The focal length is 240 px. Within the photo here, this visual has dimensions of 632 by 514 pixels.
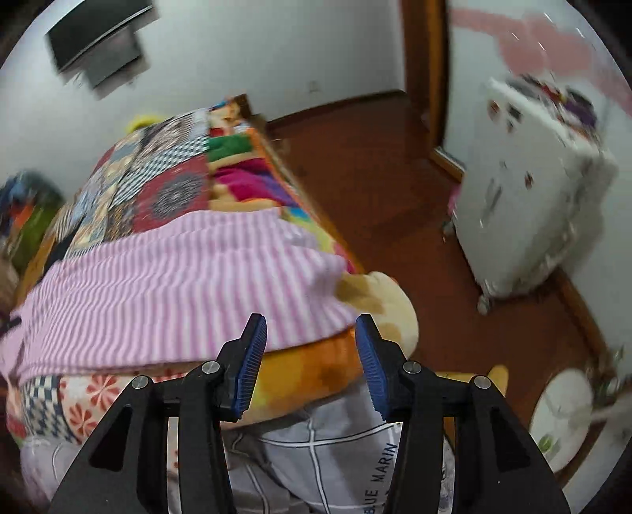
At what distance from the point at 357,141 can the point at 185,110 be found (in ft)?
3.82

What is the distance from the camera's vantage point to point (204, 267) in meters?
0.24

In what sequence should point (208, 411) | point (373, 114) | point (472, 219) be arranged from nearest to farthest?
1. point (208, 411)
2. point (472, 219)
3. point (373, 114)

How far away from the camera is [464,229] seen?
2.284ft

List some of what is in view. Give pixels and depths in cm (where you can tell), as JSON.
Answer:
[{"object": "grey checked cloth", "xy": [316, 446], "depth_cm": 18.0}, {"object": "wooden floor", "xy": [375, 165], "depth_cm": 115.0}, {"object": "white appliance", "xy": [529, 205]}]

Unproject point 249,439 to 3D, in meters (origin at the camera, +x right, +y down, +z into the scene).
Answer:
(-0.063, 0.184, 0.200)

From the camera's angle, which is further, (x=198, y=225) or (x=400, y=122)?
(x=400, y=122)

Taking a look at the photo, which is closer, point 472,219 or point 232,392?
point 232,392

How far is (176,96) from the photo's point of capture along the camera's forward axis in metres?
1.15

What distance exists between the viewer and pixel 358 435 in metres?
0.18

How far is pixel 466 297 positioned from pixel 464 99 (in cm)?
80.1

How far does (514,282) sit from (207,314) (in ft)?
2.43

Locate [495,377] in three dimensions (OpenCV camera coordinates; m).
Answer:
(0.534, 0.329, 0.489)

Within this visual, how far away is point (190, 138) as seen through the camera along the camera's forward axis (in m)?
0.50

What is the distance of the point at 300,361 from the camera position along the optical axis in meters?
0.18

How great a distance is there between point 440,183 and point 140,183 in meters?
1.17

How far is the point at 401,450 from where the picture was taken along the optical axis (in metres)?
0.05

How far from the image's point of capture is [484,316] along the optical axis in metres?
0.63
